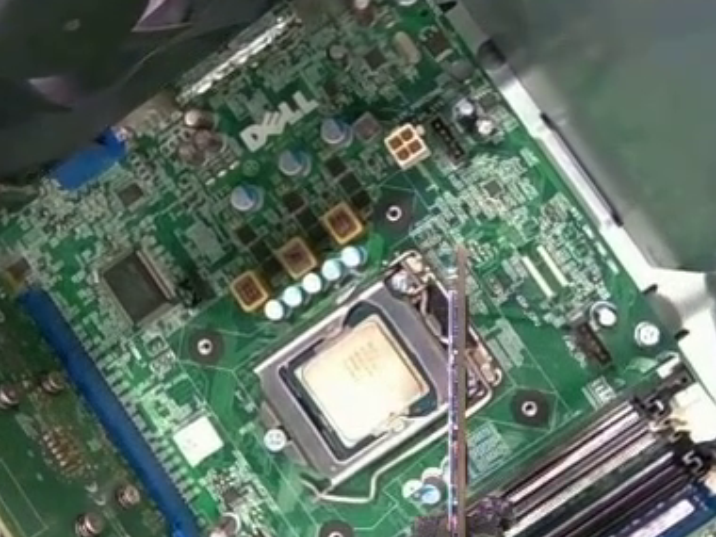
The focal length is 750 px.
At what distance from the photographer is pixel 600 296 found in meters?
0.231

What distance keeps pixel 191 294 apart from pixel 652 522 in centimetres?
15.6

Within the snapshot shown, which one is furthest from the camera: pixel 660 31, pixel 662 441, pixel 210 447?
pixel 210 447

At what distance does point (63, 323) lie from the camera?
0.252 meters

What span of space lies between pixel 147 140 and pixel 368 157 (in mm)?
73

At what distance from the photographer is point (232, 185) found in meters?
0.247

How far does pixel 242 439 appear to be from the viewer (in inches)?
9.72

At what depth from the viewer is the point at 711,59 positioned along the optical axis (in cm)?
10.8

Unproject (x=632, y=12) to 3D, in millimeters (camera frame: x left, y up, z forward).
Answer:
(-47, 44, 125)

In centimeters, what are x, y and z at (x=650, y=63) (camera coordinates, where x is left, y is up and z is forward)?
(-5.3, 3.7, 13.1)

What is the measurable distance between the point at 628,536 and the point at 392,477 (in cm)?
7.3

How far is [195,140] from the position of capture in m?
0.237

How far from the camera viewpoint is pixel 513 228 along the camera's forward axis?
23.4 cm

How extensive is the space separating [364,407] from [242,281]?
0.181ft

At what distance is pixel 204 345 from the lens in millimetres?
248

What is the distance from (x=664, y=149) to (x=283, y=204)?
12.6 cm

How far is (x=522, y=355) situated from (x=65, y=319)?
0.151 metres

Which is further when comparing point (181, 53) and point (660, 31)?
point (181, 53)

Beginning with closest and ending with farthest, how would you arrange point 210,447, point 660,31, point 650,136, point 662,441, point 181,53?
point 660,31, point 650,136, point 181,53, point 662,441, point 210,447

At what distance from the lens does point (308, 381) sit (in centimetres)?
23.8

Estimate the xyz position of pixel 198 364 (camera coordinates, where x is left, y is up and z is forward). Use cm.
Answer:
(5.2, -3.1, 24.9)

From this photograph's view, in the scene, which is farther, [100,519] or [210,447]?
[210,447]

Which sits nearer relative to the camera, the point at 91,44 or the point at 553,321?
the point at 91,44
